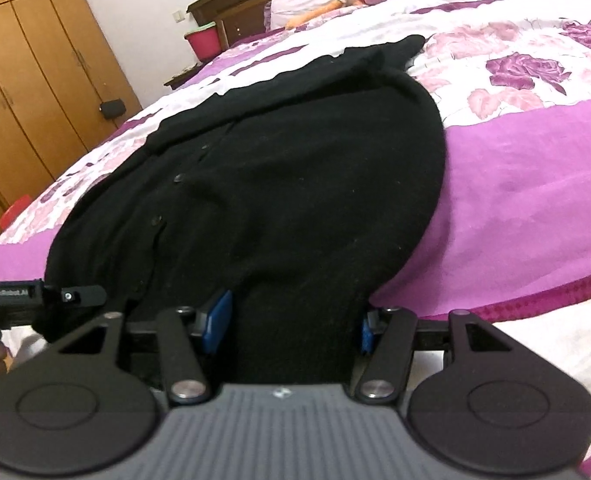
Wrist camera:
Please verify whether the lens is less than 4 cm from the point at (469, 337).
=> no
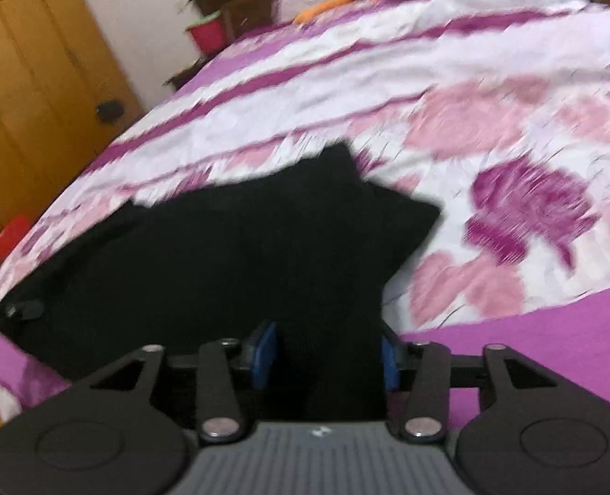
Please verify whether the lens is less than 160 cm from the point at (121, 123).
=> no
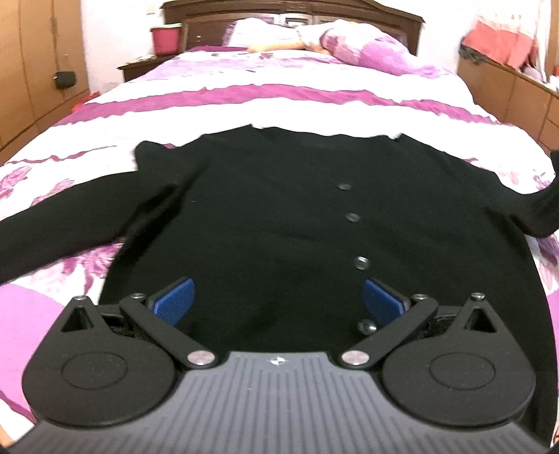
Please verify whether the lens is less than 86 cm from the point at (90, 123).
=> yes
